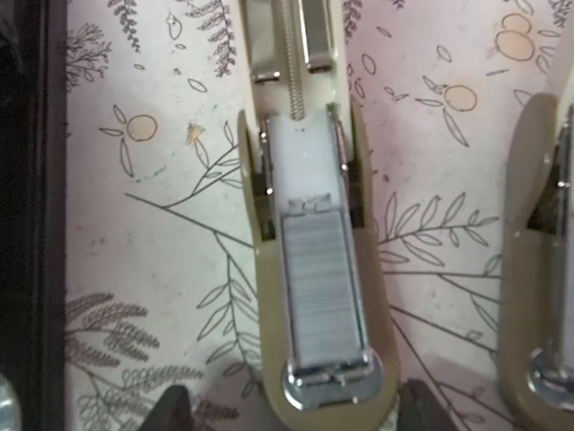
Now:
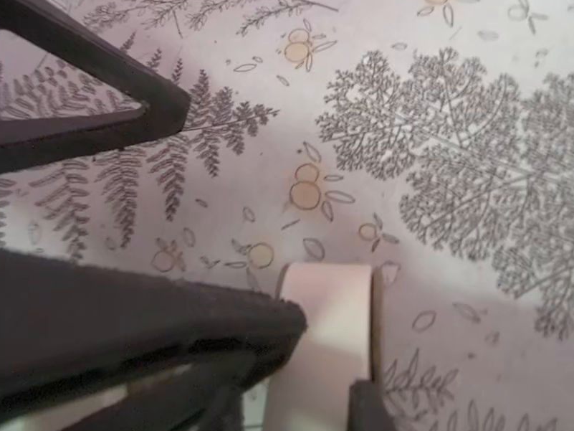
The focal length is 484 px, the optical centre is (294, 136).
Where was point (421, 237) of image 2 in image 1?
out of view
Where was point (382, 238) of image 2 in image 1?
out of view
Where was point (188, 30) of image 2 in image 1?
out of view
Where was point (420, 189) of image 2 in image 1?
out of view
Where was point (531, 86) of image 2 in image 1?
out of view
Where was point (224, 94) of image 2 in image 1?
out of view
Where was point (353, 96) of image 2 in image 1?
out of view
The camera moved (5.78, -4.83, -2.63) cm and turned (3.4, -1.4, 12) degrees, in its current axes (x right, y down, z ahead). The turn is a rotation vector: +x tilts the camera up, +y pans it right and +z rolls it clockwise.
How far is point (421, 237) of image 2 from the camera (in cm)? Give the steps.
Same point in image 1: out of view, so can't triangulate
Estimated depth ≈ 15.1 cm
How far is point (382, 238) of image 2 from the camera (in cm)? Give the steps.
Same point in image 1: out of view, so can't triangulate
Estimated depth ≈ 15.3 cm
